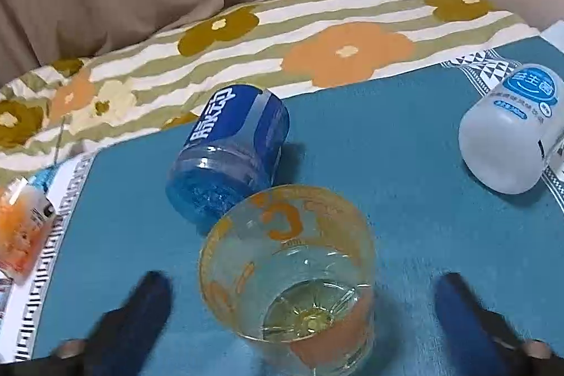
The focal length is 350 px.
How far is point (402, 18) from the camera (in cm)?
77.6
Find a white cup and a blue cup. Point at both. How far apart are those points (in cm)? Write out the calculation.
White cup: at (514, 129), depth ~ 15.6 cm
Blue cup: at (229, 154), depth ~ 18.8 cm
Difference in the image plane ~ 15.3 cm
Depth difference = 18.8 - 15.6 = 3.2 cm
Straight-line distance = sqrt(difference in the image plane**2 + depth difference**2) = sqrt(15.3**2 + 3.2**2) = 15.6 cm
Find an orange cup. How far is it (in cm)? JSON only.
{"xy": [13, 230], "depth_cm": 22.5}
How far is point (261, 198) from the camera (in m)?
0.128
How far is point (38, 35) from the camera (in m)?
1.039
